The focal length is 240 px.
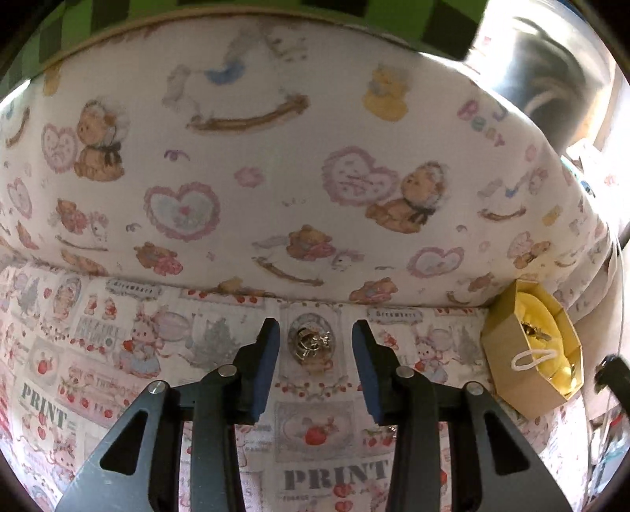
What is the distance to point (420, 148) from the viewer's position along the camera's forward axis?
0.241 feet

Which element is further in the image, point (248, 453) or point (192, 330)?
point (192, 330)

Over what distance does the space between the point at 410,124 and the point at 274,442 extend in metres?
0.144

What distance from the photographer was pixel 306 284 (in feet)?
0.443

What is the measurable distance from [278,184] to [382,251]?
2.41 inches

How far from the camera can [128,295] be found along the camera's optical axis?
116 millimetres

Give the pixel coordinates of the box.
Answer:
(512,378)

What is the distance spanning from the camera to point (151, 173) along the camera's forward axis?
0.073 m

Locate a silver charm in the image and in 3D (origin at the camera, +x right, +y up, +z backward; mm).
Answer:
(312,342), at (-1, -45, -132)

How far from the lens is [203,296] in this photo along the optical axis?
0.436ft

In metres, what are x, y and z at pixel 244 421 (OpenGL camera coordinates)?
(-0.022, -0.050, -0.062)

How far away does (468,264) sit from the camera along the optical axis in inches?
5.06

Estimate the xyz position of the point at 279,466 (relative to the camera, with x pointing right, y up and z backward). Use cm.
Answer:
(-1.6, -9.7, -8.3)

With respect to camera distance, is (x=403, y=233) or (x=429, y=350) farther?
(x=429, y=350)

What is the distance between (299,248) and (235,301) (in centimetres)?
5.5

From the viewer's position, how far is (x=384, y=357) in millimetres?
85

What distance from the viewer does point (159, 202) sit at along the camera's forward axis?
84 millimetres

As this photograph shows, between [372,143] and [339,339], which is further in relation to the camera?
[339,339]

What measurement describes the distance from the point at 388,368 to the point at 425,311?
0.101 m
